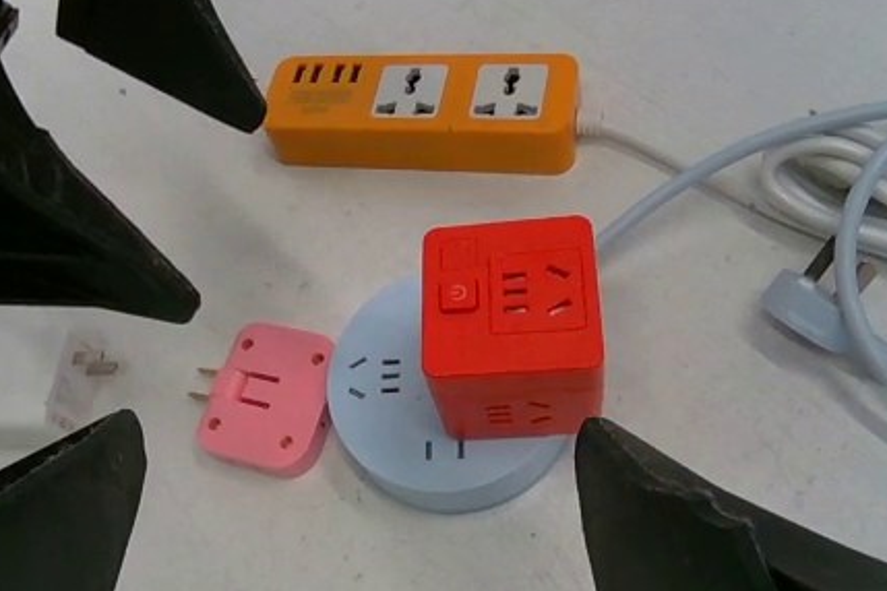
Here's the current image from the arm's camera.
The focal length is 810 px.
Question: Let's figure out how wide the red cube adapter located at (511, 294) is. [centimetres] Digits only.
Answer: 5.7

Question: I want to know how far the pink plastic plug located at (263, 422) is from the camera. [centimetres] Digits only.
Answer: 35.3

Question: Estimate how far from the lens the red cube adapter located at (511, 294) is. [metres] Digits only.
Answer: 0.274

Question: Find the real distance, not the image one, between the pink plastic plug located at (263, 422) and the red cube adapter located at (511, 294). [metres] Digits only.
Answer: 0.134

